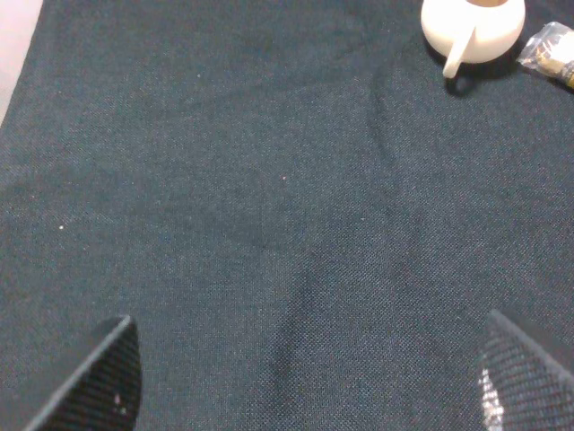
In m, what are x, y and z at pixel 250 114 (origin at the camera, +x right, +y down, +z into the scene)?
(-0.034, -0.086, 0.450)

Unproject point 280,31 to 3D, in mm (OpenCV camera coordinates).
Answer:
(-10, -172, 502)

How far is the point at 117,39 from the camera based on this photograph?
0.487 metres

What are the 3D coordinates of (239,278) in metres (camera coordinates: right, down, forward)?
(-0.036, 0.041, 0.374)

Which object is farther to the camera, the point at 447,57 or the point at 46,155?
the point at 447,57

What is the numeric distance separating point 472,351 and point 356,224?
0.380 feet

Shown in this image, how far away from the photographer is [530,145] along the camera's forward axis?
0.446 metres

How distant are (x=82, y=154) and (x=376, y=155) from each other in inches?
8.98

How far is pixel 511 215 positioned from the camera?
1.347ft

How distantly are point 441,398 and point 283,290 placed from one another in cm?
12.0

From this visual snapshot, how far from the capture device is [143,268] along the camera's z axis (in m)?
0.375

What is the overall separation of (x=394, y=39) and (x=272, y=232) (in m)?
0.232

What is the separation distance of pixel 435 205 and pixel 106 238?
24.2 centimetres

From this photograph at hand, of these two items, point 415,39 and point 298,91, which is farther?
point 415,39

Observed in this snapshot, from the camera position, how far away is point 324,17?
0.514 metres

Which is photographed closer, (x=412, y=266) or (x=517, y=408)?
(x=517, y=408)

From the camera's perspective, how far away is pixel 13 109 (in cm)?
44.2

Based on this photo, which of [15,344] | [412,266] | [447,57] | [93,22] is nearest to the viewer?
[15,344]

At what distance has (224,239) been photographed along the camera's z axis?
0.390 metres

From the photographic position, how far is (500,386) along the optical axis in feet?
0.338

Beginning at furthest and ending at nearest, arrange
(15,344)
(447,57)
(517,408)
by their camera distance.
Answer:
(447,57), (15,344), (517,408)

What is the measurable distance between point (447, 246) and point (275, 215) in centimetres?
12.6

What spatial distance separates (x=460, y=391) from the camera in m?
0.343
